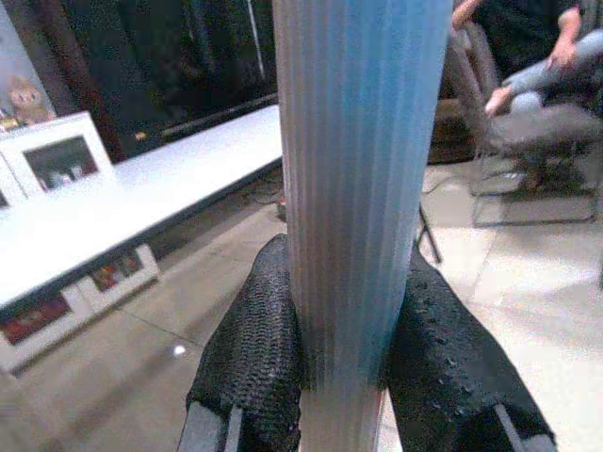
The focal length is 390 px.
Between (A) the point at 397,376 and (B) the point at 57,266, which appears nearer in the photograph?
(A) the point at 397,376

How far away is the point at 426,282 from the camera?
75 millimetres

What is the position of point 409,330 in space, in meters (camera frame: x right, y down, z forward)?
(0.019, 0.019, 0.068)

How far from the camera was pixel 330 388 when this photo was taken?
0.249 ft

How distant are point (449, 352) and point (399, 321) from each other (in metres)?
0.012

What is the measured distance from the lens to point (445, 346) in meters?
0.062

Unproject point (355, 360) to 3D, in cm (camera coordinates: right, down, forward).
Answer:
(1.0, 2.5, 7.0)

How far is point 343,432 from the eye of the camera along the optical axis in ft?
0.281

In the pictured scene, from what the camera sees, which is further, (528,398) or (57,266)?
(57,266)

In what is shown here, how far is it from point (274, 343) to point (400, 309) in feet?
0.079

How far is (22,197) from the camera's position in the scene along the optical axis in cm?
136.8

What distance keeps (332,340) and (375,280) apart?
1.5 centimetres

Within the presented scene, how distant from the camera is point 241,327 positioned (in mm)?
66

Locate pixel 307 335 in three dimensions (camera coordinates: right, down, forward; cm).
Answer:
(0.1, 2.0, 7.0)

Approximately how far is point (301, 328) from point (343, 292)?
0.014m

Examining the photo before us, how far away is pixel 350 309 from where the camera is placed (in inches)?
2.49

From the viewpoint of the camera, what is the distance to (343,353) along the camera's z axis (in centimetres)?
6.9

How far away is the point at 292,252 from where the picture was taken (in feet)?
0.213

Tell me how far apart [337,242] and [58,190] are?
118.8cm
